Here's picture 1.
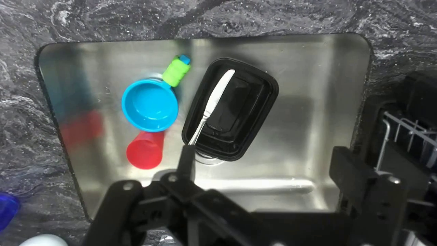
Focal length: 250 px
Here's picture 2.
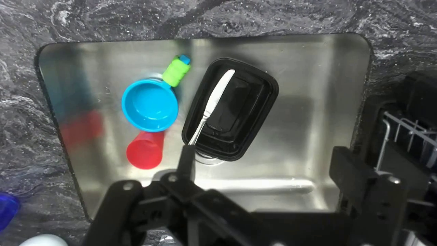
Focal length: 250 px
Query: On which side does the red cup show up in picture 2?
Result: left
